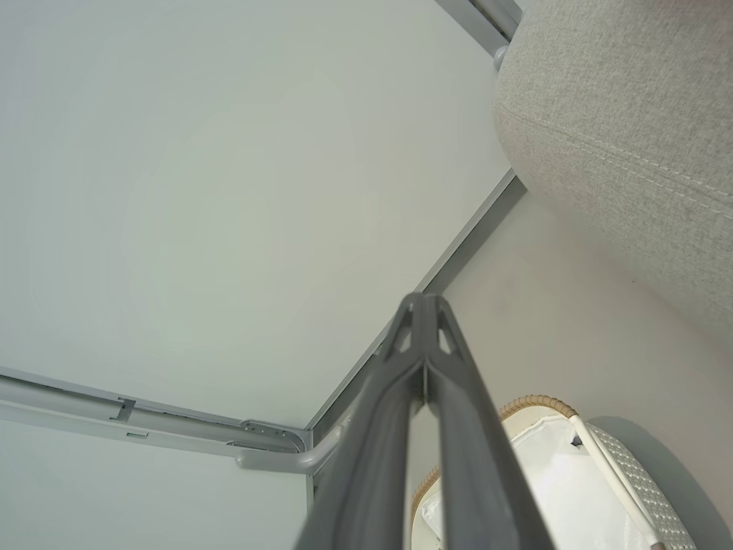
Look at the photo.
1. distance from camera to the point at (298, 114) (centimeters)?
59.0
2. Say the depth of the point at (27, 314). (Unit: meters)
0.713
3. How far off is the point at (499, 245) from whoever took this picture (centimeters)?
74.1
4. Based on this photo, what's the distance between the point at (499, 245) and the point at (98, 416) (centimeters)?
88.1
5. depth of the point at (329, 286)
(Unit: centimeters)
77.2
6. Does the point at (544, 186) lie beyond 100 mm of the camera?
yes
